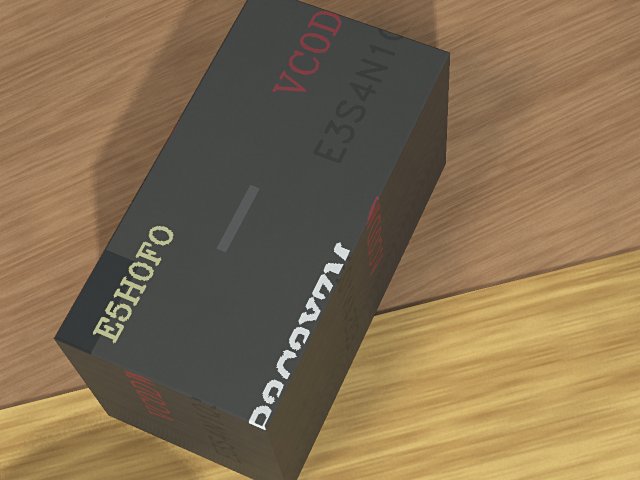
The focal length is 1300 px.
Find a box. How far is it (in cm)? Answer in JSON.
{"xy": [264, 237], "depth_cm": 38.5}
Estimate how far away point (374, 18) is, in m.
0.509
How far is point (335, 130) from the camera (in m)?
0.399
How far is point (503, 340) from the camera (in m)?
0.446
